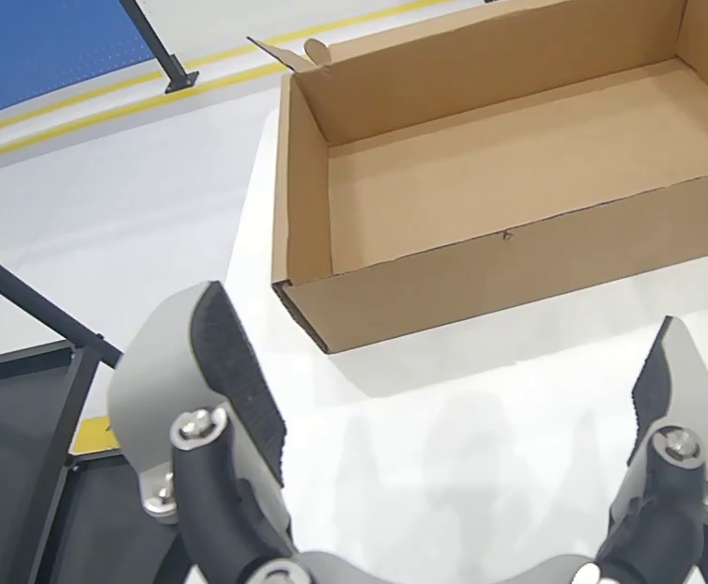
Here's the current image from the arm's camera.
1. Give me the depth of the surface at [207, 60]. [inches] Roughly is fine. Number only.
69
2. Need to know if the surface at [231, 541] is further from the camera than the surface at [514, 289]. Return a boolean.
false
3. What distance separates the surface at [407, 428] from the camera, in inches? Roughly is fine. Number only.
9
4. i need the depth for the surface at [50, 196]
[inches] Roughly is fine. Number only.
62
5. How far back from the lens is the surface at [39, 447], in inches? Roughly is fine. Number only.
22
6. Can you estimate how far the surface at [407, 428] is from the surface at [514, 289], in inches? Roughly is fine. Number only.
4
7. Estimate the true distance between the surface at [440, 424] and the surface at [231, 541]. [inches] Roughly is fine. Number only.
6
